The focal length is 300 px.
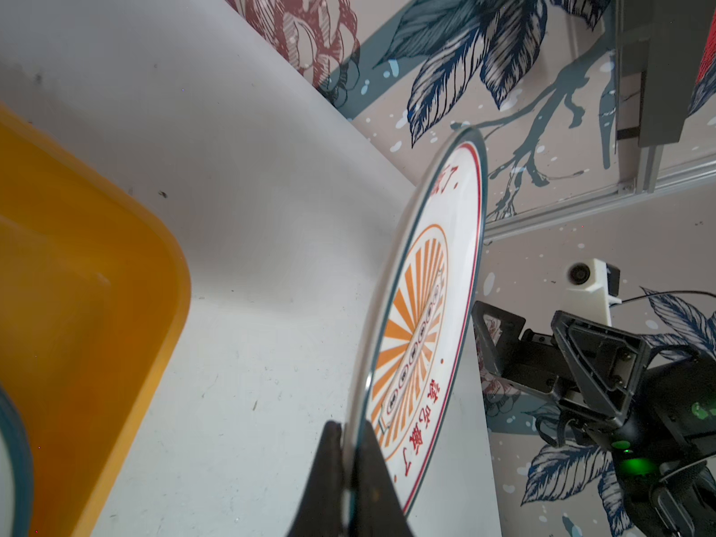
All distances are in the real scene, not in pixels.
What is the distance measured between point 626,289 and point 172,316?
2.912ft

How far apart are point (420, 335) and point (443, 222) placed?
2.39 inches

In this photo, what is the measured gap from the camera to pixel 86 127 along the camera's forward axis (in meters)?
0.209

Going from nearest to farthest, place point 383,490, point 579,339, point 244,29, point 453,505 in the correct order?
point 383,490
point 579,339
point 244,29
point 453,505

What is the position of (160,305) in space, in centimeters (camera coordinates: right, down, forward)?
(-11.9, 2.1, 17.6)

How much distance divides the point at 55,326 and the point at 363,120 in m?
0.505

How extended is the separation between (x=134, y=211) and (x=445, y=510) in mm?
601

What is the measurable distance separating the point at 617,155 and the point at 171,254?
0.848m

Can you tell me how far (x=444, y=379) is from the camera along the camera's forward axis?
0.701 feet

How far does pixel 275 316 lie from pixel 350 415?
0.249 metres

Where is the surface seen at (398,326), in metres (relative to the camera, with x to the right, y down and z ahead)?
(0.018, 0.025, 0.140)

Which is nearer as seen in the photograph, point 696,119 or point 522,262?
point 696,119

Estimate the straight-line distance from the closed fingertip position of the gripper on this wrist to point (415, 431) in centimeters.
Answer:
10.1

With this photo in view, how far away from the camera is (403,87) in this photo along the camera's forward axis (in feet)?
1.615

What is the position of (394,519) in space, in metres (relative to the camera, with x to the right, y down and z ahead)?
(0.007, 0.047, 0.061)

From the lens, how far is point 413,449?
177mm

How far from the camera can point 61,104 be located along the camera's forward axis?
200mm

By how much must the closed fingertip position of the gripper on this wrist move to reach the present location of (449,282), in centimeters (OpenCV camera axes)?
(6.4, -4.1, 10.5)

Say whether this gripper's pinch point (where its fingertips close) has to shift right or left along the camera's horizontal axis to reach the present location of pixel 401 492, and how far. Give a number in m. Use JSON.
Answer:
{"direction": "right", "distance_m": 0.027}

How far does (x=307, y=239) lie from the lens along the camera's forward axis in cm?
37.6

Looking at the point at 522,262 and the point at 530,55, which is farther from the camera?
the point at 522,262

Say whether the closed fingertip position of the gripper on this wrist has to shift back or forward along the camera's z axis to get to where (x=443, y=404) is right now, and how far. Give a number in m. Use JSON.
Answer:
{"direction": "forward", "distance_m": 0.117}

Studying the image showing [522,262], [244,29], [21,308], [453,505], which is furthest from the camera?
[522,262]

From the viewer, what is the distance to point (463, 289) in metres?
0.220

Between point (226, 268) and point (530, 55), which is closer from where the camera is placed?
point (226, 268)

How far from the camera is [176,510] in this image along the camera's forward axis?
214mm

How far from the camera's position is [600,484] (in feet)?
2.171
